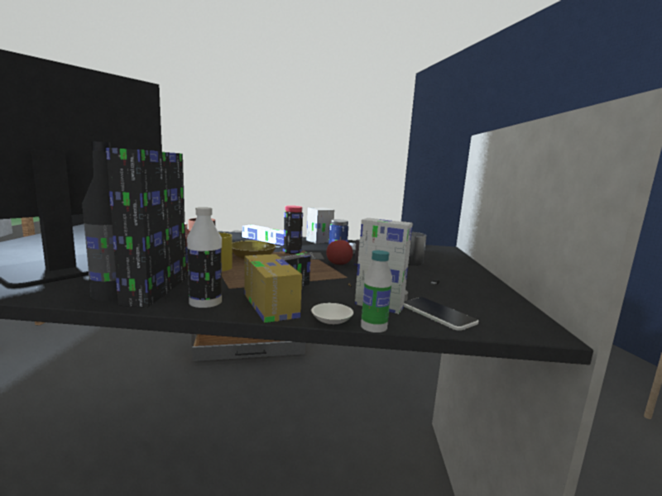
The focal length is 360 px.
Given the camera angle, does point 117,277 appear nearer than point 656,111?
No

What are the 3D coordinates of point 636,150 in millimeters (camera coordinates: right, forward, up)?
(472, 561, 150)

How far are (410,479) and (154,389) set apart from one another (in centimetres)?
121.9

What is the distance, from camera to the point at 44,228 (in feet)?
2.660

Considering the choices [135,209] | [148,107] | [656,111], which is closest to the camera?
[656,111]

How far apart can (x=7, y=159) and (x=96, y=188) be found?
0.265 m

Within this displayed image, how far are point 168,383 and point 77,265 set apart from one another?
3.671ft

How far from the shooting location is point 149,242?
680 mm

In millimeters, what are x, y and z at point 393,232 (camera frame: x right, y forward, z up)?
(121, 704, 30)

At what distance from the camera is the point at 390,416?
5.411ft

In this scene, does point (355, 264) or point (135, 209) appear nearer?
point (135, 209)

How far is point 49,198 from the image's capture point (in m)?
0.808

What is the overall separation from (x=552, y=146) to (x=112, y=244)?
3.065ft

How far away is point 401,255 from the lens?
0.705 m

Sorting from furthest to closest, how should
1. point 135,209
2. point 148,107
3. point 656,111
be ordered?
1. point 148,107
2. point 135,209
3. point 656,111

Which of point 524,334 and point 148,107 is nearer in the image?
point 524,334

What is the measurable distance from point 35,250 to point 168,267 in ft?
1.860

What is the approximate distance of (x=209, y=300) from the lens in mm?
708

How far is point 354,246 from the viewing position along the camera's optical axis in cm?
125.2

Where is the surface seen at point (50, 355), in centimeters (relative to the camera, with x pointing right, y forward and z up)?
(-152.8, 197.8, -58.3)

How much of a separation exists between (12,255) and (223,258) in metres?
0.572

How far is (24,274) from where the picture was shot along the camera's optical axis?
80.5 cm

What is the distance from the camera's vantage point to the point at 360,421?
1606 mm
